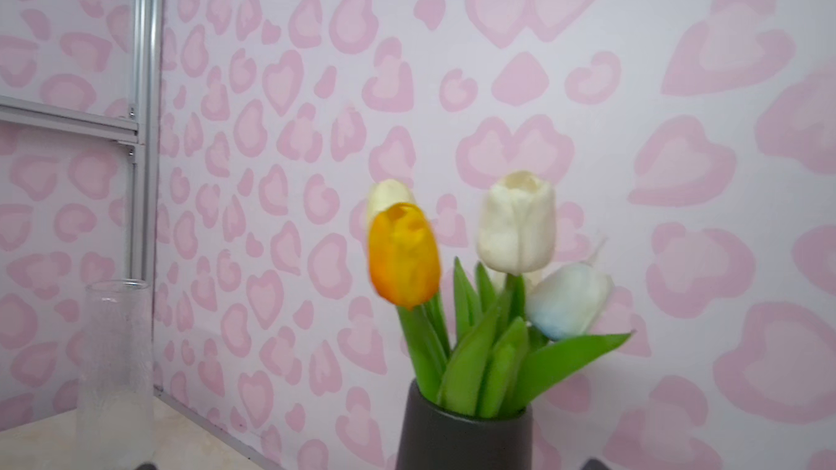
**Question:** A scanner reads this picture one horizontal line at a time, beginning with the bottom line. Which of the orange tulip at (403, 248) or the green leaf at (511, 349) does it reach first?
**Answer:** the green leaf

**Question:** Rotate this image 180 degrees: would the cream tulip at (519, 230) then appear higher than the green leaf?
**Answer:** no

